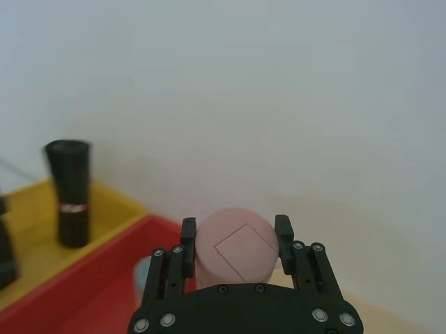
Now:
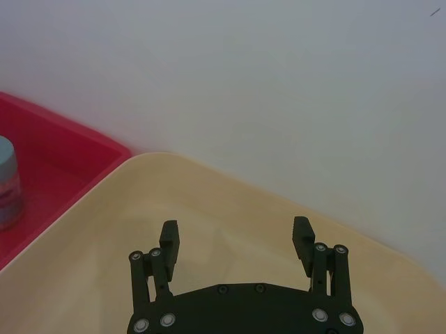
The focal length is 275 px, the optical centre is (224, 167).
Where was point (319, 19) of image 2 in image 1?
[418, 182]
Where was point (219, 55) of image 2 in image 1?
[331, 201]
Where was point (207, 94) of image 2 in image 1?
[318, 228]
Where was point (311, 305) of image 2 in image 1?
on the gripper
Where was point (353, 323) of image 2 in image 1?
on the gripper
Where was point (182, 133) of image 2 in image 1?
hidden
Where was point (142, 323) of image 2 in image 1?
on the gripper
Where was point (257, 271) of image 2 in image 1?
out of view
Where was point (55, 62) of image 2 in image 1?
[195, 197]
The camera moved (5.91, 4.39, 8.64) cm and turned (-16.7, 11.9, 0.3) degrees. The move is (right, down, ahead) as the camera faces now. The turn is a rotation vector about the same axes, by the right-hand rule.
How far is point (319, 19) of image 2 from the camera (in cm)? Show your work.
Match in image 1: (418, 182)
Lens distortion: small
With the camera's turn undone = (418, 182) rotated by (16.7, -11.9, -0.3) degrees = (346, 102)
Disparity in y = 102 - 19 = 83 px
Pixels from centre = 102 - 167 = -65 px
Depth = (focal length × move down - pixels from centre × move ahead) / disparity = (275 × 4.39 - (-65) × 8.64) / 83 = (1207.25 - (-561.6)) / 83 = 1768.85 / 83 = 21.3 cm
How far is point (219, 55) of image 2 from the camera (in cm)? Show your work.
Match in image 1: (331, 201)
Lens distortion: small
With the camera's turn undone = (331, 201) rotated by (16.7, -11.9, -0.3) degrees = (269, 120)
Disparity in y = 120 - 55 = 65 px
Pixels from centre = 120 - 167 = -47 px
Depth = (focal length × move down - pixels from centre × move ahead) / disparity = (275 × 4.39 - (-47) × 8.64) / 65 = (1207.25 - (-406.08)) / 65 = 1613.33 / 65 = 24.8 cm
